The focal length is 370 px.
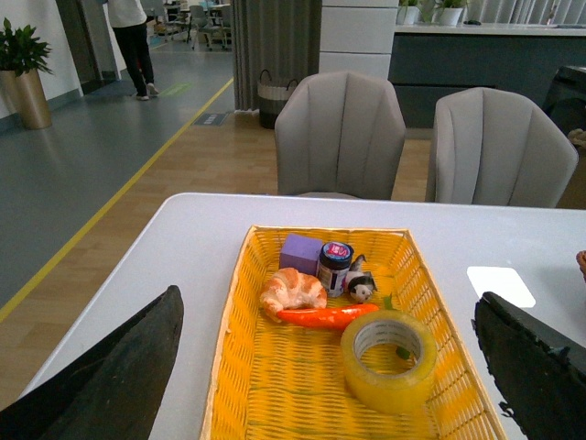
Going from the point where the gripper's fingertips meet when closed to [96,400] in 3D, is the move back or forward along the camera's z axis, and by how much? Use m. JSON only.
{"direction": "back", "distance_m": 0.038}

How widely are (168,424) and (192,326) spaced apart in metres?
0.145

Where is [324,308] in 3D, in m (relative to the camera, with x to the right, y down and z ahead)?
(0.044, 0.115, 0.499)

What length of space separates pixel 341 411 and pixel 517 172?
103.6 cm

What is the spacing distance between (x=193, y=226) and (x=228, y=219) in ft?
0.247

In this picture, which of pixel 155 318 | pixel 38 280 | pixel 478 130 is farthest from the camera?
pixel 38 280

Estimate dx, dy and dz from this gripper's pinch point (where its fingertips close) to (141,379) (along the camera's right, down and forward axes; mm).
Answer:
(-42, 12, -23)

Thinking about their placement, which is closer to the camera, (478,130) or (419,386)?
(419,386)

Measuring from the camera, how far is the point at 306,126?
1.171 meters

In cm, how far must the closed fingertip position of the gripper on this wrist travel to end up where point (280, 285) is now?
42.1

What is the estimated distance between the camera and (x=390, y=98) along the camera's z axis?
1.059 meters

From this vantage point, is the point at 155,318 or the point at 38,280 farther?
the point at 38,280

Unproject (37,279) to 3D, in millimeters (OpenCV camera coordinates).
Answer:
(-1159, 249, 1649)

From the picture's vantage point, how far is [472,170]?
112.0 centimetres

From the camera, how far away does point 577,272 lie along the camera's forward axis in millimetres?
644

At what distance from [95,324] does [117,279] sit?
0.103 metres

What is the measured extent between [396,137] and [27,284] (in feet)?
5.517

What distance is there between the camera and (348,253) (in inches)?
20.89

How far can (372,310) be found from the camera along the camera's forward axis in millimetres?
496

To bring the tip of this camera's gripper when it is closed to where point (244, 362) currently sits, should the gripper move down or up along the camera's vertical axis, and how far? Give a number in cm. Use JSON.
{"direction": "down", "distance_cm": 14.6}

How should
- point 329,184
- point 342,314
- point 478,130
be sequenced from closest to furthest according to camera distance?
point 342,314 → point 478,130 → point 329,184

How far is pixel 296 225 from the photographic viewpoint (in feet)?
2.538

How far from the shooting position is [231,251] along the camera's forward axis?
27.18 inches

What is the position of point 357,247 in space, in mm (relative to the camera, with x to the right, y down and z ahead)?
(113, 39, 633)

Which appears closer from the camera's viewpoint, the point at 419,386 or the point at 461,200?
the point at 419,386

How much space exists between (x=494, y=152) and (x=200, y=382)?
1.071 m

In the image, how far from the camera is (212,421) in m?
0.340
